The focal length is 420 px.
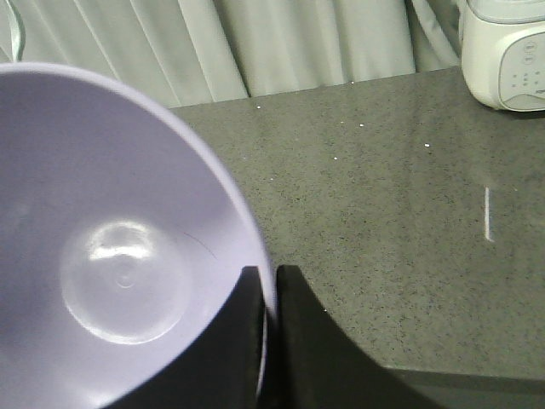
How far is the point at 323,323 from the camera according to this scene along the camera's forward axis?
0.283 ft

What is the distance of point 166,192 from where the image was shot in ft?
0.517

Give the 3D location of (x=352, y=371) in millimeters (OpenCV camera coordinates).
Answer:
(13, 29, 69)

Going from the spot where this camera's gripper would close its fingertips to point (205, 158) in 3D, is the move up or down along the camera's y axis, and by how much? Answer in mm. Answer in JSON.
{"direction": "up", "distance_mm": 40}

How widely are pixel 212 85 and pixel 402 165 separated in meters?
0.524

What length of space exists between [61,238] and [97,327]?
38 mm

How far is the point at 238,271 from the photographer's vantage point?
0.492 feet

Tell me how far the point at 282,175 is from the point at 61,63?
0.692m

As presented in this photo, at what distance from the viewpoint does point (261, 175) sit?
77.5 cm

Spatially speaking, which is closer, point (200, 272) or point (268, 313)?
point (268, 313)

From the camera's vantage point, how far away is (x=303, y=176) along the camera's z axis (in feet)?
2.419

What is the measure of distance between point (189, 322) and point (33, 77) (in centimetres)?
10.0

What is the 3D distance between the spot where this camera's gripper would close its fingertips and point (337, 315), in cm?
42.6

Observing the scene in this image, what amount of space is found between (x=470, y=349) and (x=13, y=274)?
0.442 metres

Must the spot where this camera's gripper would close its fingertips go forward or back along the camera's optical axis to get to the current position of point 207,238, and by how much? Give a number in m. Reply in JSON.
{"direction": "forward", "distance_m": 0.040}

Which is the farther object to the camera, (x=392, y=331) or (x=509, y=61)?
(x=509, y=61)

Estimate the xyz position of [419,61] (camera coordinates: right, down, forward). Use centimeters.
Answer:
(30.5, -26.8, 88.0)

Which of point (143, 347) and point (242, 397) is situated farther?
point (143, 347)

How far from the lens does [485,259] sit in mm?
523

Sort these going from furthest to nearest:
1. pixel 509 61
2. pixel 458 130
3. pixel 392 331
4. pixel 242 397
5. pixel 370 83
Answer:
pixel 370 83
pixel 458 130
pixel 509 61
pixel 392 331
pixel 242 397

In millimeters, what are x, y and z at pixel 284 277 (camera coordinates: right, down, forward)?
(3, 22, 108)

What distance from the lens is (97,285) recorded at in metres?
0.170

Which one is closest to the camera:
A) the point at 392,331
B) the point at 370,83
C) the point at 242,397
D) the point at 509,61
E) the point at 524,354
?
the point at 242,397

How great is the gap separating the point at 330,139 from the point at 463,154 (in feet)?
0.766

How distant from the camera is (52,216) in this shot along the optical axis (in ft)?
0.541

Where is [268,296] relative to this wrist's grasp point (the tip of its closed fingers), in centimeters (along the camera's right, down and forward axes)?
(-0.1, -0.4, -1.7)

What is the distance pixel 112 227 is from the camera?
170mm
